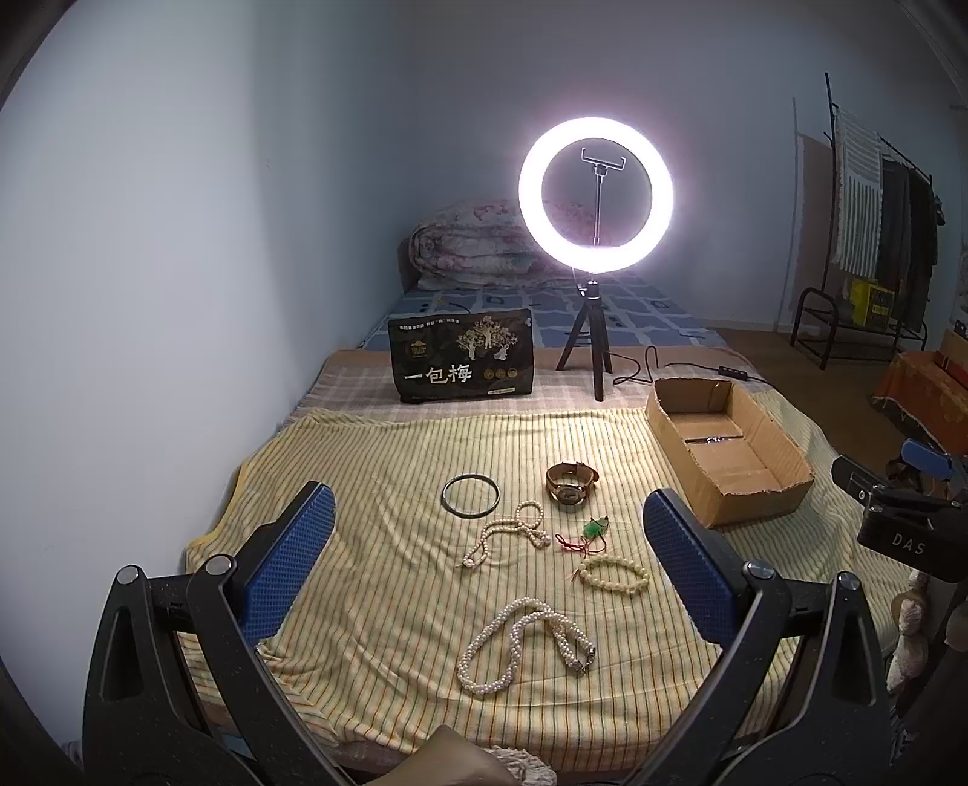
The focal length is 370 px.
1. If held right in front of the wrist camera, which would block less of the view, the brown leather-strap wristwatch located at 569,481 or the dark snack bag located at 441,356?
The brown leather-strap wristwatch.
2. If a label said the dark snack bag located at 441,356 is longer than the brown leather-strap wristwatch located at 569,481, would the label be inaccurate?
No.
